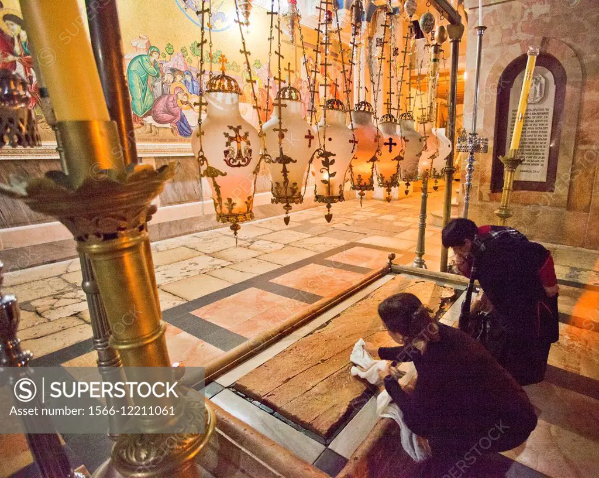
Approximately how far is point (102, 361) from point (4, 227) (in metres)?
6.16

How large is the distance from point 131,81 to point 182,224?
2.88 meters

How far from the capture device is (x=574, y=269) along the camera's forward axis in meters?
4.67

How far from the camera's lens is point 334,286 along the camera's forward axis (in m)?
4.58

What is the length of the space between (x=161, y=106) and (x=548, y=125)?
275 inches

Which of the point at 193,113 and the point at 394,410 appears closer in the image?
the point at 394,410

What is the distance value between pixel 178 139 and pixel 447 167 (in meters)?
5.84

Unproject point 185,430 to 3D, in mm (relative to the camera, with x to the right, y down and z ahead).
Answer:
(-223, 374, 662)

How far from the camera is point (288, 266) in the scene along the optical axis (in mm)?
5379

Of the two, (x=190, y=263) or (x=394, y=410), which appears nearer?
(x=394, y=410)

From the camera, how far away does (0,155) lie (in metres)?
5.07

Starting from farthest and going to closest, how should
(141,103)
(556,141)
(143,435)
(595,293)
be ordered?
(141,103) > (556,141) > (595,293) > (143,435)

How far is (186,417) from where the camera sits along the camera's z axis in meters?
0.69

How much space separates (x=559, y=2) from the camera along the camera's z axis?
507cm

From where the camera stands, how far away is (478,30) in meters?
2.62

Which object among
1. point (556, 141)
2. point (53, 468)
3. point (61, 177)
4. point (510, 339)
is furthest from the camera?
point (556, 141)

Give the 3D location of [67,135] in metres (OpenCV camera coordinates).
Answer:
(-0.34, -0.15, 0.50)

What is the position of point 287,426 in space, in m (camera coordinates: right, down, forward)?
(-0.06, 0.95, 1.73)

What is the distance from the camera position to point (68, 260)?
19.4ft

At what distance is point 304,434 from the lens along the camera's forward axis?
1684mm

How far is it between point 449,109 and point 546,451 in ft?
8.35

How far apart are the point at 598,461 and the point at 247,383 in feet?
6.32

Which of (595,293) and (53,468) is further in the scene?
(595,293)
